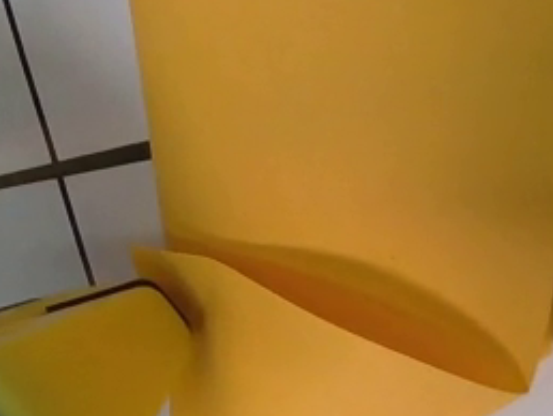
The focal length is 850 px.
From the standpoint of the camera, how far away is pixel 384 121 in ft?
0.40

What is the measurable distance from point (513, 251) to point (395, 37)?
3.3 centimetres

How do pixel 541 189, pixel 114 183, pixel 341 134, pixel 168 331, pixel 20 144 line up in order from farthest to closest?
pixel 20 144 > pixel 114 183 > pixel 168 331 > pixel 341 134 > pixel 541 189

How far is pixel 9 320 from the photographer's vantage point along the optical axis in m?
0.17

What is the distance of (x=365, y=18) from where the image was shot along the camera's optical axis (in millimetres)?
118

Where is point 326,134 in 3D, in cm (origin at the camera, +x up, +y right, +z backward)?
(1.2, 0.8, -13.2)

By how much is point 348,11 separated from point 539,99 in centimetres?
3.3

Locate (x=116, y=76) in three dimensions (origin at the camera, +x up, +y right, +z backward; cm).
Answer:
(2.7, -3.3, -17.9)

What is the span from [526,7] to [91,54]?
0.363 feet

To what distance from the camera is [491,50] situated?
10.3cm

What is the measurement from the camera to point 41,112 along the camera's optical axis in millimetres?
212

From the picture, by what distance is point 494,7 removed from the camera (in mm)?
101

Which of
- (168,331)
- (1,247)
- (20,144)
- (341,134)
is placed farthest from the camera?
(1,247)

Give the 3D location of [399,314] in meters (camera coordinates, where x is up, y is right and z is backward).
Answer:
(-0.016, 0.019, -0.128)

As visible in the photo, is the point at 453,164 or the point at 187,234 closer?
the point at 453,164

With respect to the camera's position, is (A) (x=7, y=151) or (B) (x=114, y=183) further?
(A) (x=7, y=151)

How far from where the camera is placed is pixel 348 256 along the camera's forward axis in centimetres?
13.5

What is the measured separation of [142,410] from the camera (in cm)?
14.9

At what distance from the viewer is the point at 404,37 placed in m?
0.11

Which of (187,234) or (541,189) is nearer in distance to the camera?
(541,189)

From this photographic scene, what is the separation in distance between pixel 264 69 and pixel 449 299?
48 millimetres

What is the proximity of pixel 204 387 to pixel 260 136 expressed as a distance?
5.8cm

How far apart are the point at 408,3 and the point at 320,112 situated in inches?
1.00
